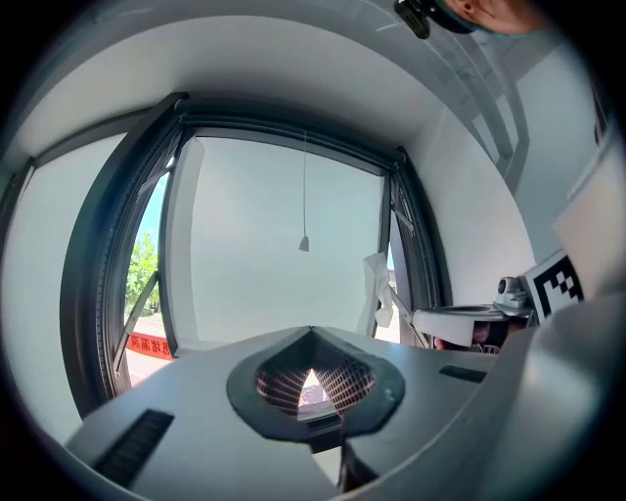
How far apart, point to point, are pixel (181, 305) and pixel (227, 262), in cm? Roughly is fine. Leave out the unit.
22
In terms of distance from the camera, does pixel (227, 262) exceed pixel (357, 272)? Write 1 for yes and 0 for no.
0
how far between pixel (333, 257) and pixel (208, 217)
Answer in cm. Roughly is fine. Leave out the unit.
43
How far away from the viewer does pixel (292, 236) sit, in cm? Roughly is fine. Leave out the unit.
48
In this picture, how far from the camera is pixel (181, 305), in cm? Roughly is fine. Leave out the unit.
37
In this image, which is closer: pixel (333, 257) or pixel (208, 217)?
pixel (208, 217)
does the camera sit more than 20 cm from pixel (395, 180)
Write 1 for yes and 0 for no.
1
